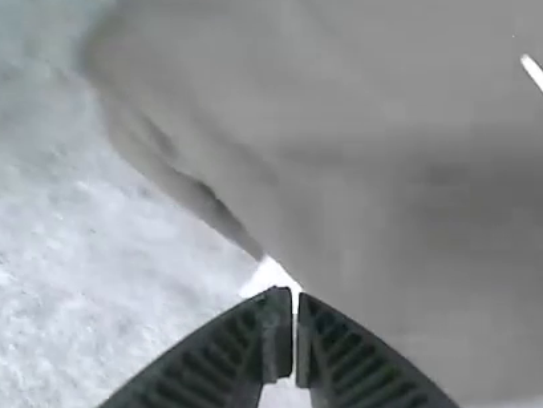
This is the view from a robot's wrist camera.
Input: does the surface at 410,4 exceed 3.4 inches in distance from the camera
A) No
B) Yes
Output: B) Yes
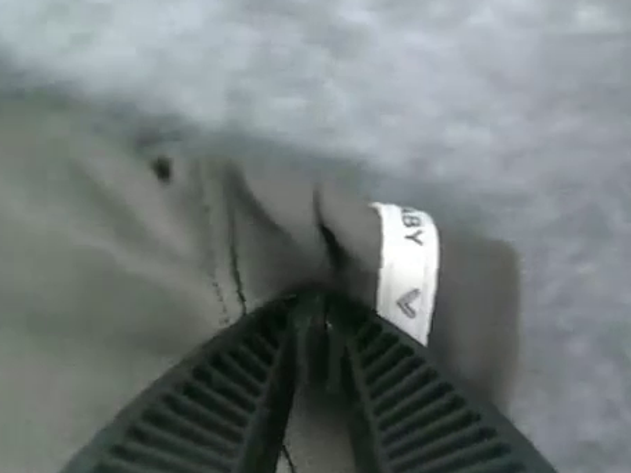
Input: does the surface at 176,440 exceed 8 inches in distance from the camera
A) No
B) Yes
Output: A) No
